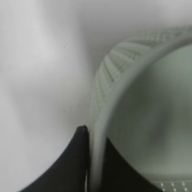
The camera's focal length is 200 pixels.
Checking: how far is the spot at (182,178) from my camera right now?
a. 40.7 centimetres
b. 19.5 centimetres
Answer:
b
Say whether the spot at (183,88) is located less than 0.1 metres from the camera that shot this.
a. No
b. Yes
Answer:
a
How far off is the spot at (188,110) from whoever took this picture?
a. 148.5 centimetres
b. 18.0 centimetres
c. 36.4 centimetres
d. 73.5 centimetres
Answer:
b
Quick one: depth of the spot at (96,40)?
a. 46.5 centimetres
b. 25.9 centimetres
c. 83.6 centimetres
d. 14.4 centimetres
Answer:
d
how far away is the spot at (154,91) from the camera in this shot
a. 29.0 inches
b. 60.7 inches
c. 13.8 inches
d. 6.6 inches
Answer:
d
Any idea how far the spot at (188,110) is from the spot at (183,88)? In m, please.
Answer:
0.022 metres
